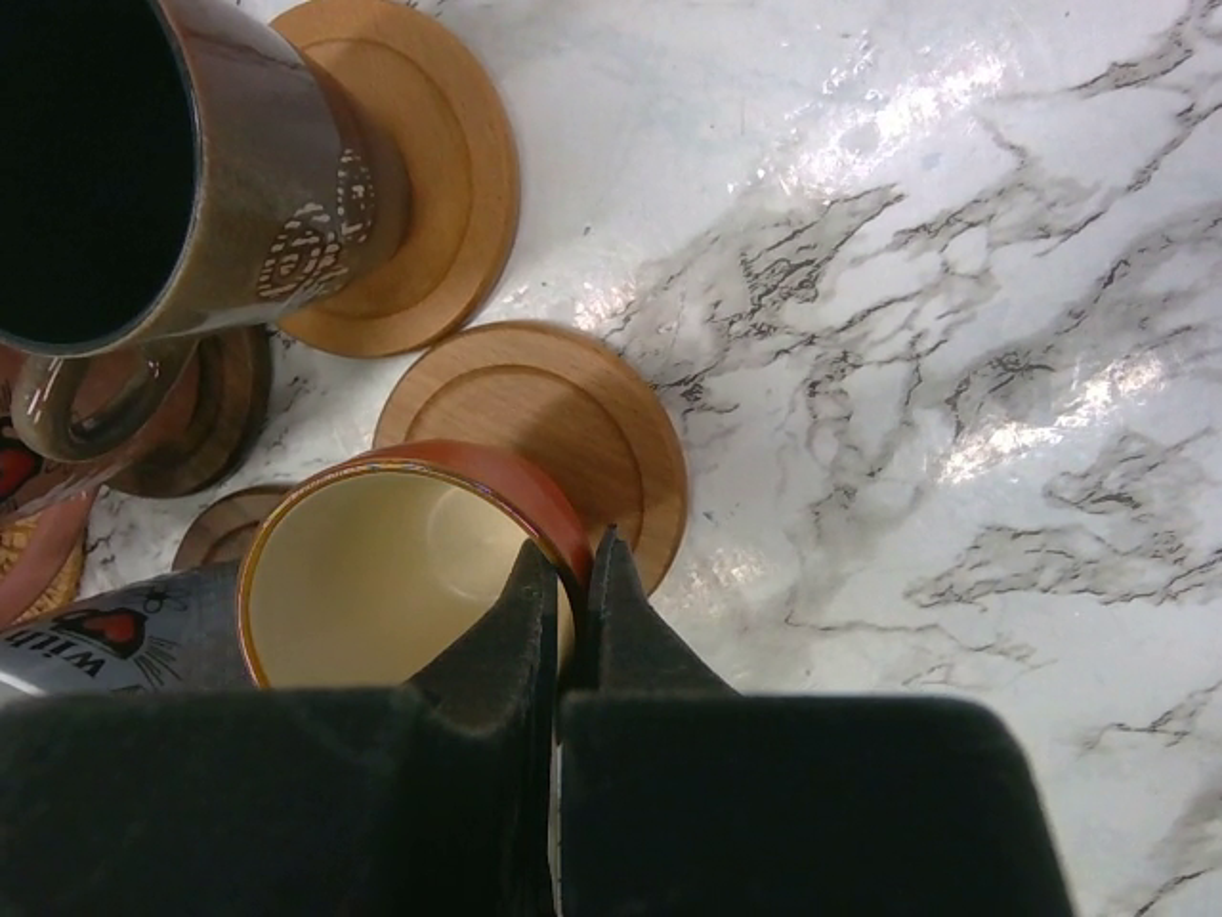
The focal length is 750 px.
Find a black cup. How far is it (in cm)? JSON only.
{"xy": [115, 172], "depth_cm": 15.8}
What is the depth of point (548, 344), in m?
0.19
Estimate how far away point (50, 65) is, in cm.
13.9
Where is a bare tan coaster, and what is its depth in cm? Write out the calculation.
Location: (573, 423)
Endpoints: (420, 358), (686, 500)
Span in pixels = √((686 - 420)² + (500 - 358)²) = 302 px
True span ≈ 8.1 cm
Distance from the camera = focal length × true span / span in pixels = 750 × 8.1 / 302 = 20.1 cm
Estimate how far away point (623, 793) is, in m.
0.03
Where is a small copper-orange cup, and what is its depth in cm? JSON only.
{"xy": [382, 574], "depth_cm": 16.4}
